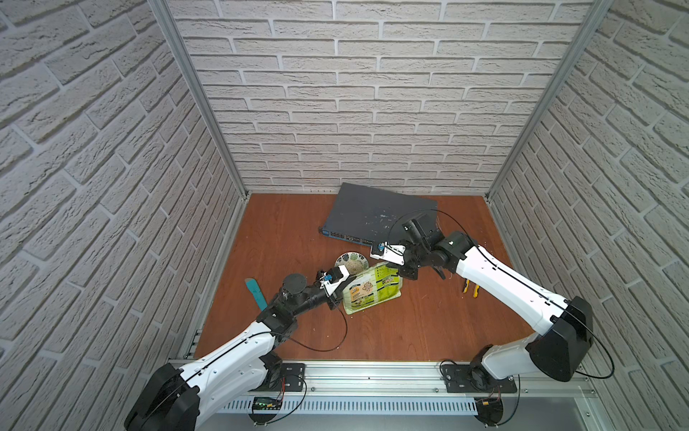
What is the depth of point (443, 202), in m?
1.206
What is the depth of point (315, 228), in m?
1.095
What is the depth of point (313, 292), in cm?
67.5
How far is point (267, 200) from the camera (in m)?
1.211
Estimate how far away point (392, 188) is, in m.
1.257
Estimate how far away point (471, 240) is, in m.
0.554
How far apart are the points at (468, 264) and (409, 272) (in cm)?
20.2
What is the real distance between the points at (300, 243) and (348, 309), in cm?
33.5
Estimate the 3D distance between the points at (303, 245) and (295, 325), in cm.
46.2
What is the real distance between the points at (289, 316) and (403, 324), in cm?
40.8
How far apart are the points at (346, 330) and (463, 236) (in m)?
0.348
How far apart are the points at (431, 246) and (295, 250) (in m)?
0.598
